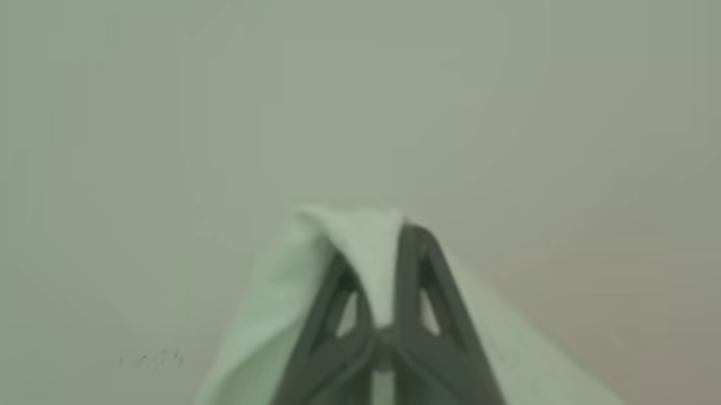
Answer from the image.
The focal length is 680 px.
In the depth comparison of pixel (x=610, y=350) and pixel (x=436, y=57), the closer one is pixel (x=436, y=57).
In this image, the depth of pixel (x=589, y=22) is roughly 26.7 centimetres.
In this image, the depth of pixel (x=207, y=182) is roughly 23.0 centimetres.
Relative to the camera, pixel (x=78, y=266) sits at a depth of 22.1 centimetres.
Between pixel (x=646, y=196) and pixel (x=88, y=2), the nearer to the camera turns out to be pixel (x=88, y=2).
Measured in 3D, the distance from pixel (x=589, y=22) to pixel (x=436, y=57) is 6.9 centimetres.
